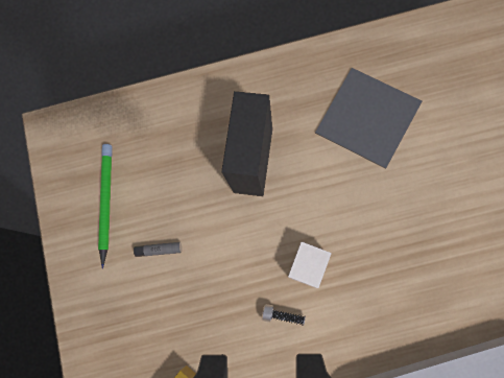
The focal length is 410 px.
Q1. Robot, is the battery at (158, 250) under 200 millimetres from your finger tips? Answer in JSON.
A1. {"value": false}

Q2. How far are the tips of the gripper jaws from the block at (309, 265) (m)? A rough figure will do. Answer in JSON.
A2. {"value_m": 0.25}

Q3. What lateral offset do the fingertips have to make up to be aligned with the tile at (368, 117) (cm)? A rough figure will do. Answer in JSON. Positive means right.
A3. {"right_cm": 11}

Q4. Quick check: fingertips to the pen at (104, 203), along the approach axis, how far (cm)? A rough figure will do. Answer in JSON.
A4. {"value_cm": 29}

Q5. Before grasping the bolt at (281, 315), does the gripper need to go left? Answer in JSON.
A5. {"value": false}

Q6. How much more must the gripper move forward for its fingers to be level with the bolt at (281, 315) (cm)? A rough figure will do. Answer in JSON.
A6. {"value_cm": 24}

